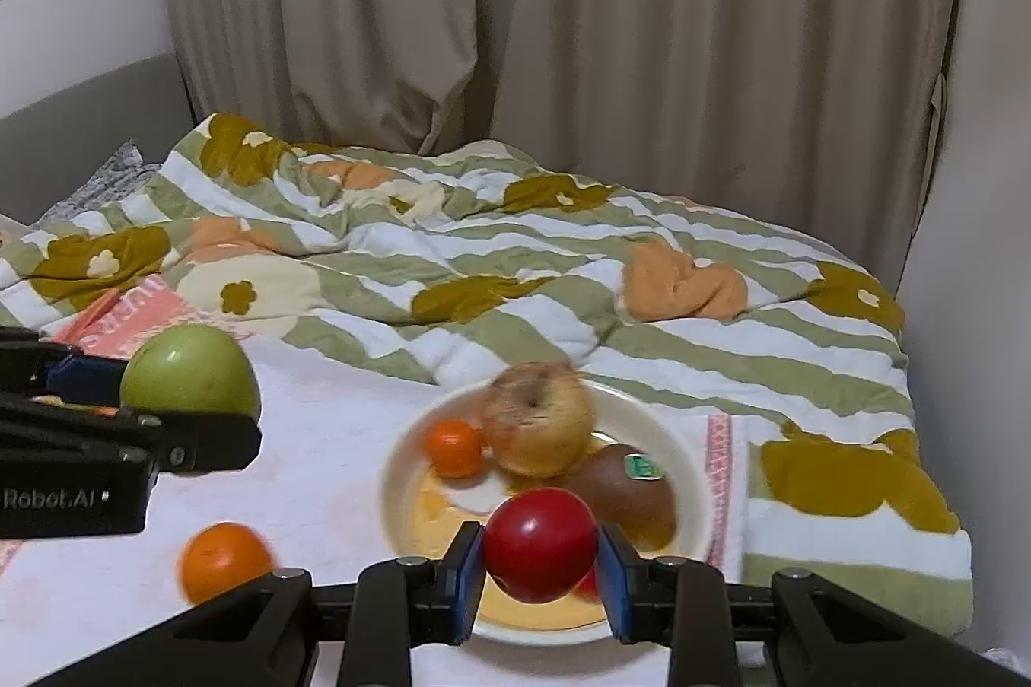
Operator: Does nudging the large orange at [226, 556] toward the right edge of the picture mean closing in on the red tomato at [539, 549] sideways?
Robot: yes
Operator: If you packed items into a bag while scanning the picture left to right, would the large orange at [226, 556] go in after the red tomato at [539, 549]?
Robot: no
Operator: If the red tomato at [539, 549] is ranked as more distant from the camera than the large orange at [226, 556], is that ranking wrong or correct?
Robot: wrong
